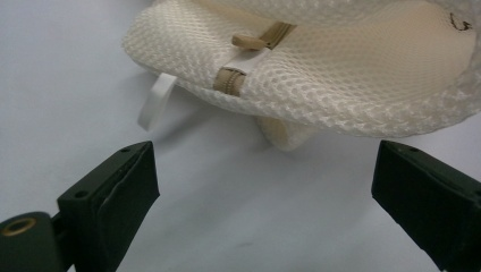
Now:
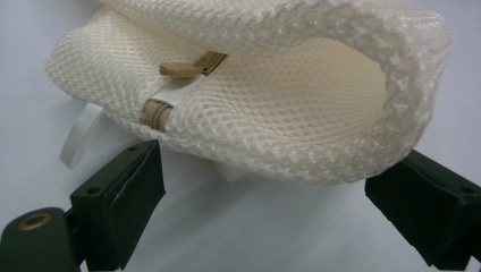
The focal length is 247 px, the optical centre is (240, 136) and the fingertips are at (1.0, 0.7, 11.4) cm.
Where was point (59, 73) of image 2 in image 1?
[136, 46]
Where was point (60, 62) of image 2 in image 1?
[137, 37]
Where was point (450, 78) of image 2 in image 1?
out of view
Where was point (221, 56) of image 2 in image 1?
[282, 32]
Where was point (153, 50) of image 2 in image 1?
[220, 26]
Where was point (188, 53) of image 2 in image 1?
[252, 29]
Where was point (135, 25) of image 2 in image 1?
[200, 5]
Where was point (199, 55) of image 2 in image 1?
[261, 31]
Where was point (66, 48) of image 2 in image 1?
[142, 24]
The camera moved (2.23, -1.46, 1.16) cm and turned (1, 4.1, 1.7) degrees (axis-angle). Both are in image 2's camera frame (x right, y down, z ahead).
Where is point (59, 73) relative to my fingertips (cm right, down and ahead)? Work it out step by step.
Match in image 1: (136, 46)
Lens distortion: small
Corrected for the turn = (136, 46) rotated by (-1, -4.1, -1.7) degrees = (113, 51)
Shift in x = 113 - 59 = 54 px
Pixels from centre = 113 - 240 = -127 px
Depth = (focal length · move right - pixels from centre · move ahead) / shift = (247 · 2.23 - (-127) · 1.16) / 54 = (550.81 - (-147.32)) / 54 = 698.13 / 54 = 12.9 cm
Right of the camera = (x - centre x) · depth / focal length = (59 - 240) · 12.9 / 247 = -9.5 cm
Down from the camera = (y - centre y) · depth / focal length = (73 - 136) · 12.9 / 247 = -3.3 cm
From the fingertips = (right, down, depth) - fingertips = (-9.5, -3.3, 12.9) - (1.0, 0.7, 11.4) = (-10.5, -4.0, 1.5) cm
Is that point where the fingertips would close? no
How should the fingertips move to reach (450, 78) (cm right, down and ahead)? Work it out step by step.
Match in image 1: out of view, so can't triangulate
Depth by eye ≈ 23.2 cm
Right of the camera ≈ 20.0 cm
Down from the camera ≈ -5.5 cm
From the fingertips = (right, down, depth) - fingertips = (20.0, -5.5, 23.2) - (1.0, 0.7, 11.4) = (19.0, -6.2, 11.8) cm
Is that point where the fingertips would close? no
